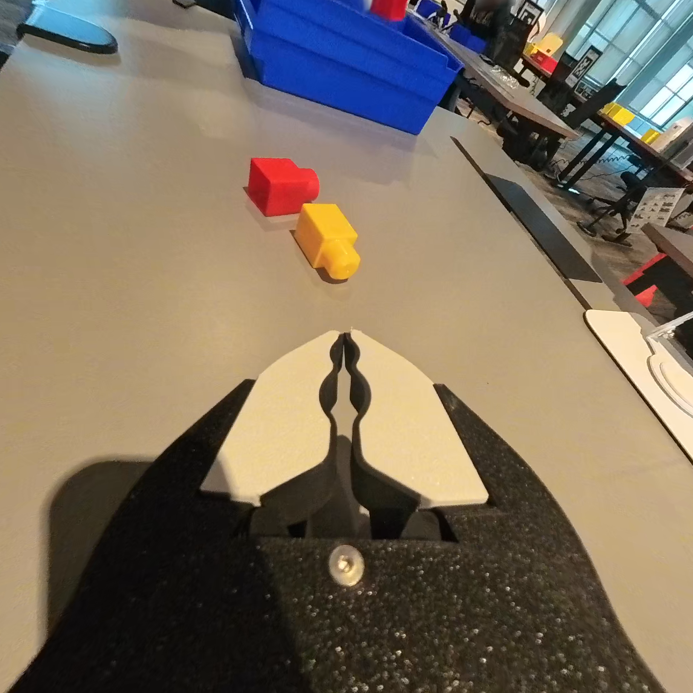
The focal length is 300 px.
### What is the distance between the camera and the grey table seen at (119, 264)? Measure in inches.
I'd estimate 7.3 in.

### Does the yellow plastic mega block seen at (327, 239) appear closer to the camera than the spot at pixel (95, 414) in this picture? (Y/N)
N

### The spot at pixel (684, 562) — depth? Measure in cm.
21.8 cm or so.

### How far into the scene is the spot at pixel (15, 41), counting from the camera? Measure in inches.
56.1 in from the camera.

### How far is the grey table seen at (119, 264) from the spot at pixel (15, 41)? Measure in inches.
roughly 91.0 in

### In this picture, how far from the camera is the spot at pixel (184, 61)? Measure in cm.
Its depth is about 36.4 cm.

